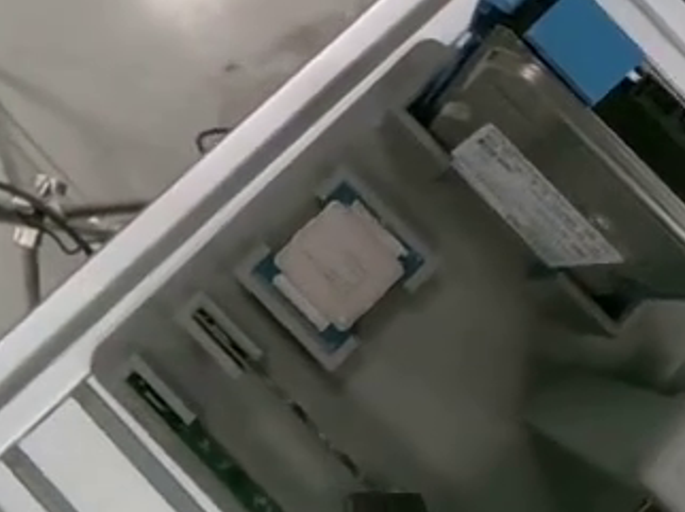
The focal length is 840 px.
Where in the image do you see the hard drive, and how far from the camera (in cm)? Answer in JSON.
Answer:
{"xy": [598, 183], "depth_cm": 23.6}

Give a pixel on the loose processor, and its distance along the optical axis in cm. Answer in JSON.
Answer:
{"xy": [337, 266], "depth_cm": 34.6}

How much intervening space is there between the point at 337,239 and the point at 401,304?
0.042 m

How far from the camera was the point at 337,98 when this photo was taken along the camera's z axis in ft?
1.216

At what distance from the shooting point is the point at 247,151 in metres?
0.367

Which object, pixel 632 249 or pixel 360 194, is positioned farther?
pixel 360 194

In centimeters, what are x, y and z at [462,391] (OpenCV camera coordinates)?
(5.1, 5.8, 36.3)

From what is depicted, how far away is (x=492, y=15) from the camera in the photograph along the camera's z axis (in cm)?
22.0

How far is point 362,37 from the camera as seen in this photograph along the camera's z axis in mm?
372

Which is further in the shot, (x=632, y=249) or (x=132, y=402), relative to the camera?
(x=132, y=402)

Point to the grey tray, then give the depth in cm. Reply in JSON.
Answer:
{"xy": [490, 377], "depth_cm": 36.4}

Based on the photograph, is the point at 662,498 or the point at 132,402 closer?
the point at 662,498

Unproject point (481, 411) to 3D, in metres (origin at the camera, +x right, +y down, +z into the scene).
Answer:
(0.059, 0.066, 0.363)

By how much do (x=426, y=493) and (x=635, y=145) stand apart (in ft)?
0.641

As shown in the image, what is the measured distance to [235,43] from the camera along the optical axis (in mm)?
1242

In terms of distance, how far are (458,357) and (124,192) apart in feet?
3.090

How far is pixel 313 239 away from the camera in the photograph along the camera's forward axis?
34.6cm

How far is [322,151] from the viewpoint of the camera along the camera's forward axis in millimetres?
362

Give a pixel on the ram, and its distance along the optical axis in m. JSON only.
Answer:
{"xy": [249, 493], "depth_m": 0.341}

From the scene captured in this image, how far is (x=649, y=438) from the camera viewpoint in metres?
0.232

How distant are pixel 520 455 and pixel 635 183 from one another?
176 millimetres
